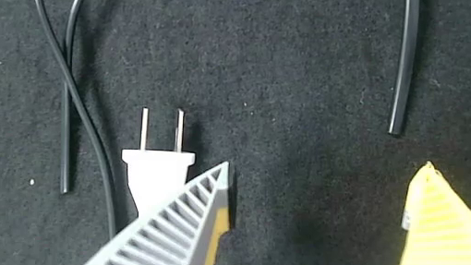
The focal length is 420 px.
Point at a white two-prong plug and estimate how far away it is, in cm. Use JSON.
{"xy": [156, 172], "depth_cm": 14.3}
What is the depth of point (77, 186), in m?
0.17
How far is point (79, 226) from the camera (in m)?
0.16
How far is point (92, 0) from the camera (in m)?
0.18
